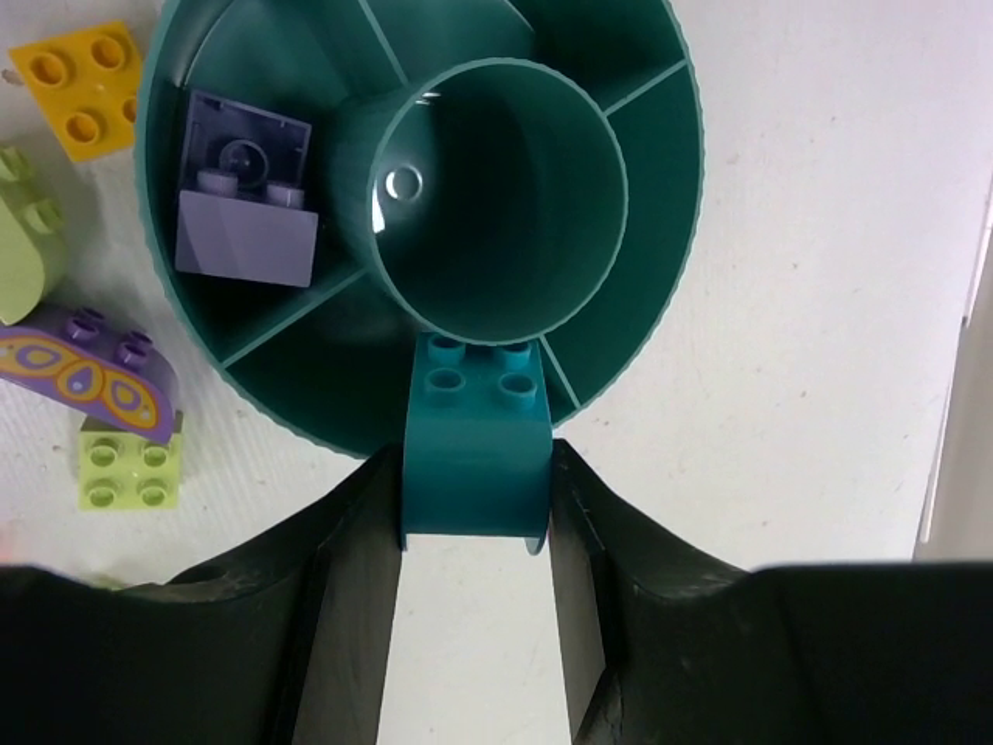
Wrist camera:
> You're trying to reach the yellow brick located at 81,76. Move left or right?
left
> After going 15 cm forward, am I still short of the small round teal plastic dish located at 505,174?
no
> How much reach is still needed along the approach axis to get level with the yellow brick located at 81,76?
about 9.9 cm
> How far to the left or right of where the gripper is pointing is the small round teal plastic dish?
0.7 cm to the right
